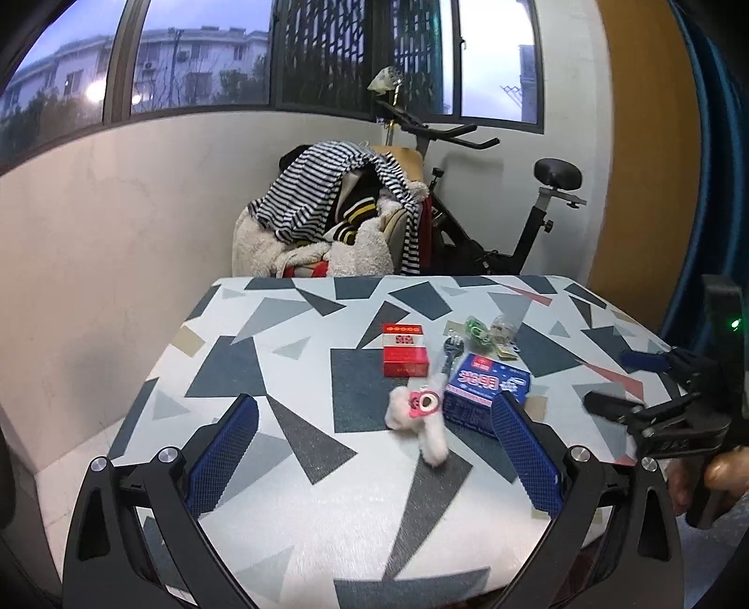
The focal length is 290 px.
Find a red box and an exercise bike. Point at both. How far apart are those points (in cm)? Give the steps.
Red box: at (404, 352), depth ≈ 36.2 cm
Exercise bike: at (461, 256), depth ≈ 113.6 cm
Gap across the image ≈ 42.8 cm
Depth gap = 113.6 − 36.2 = 77.4 cm
Distance = √(gap across the image² + depth gap²) = √(42.8² + 77.4²) = 88.4 cm
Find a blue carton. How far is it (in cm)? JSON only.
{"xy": [474, 385], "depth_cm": 28.6}
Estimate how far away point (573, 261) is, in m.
1.124
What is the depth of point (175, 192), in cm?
74.3
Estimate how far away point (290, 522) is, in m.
0.185
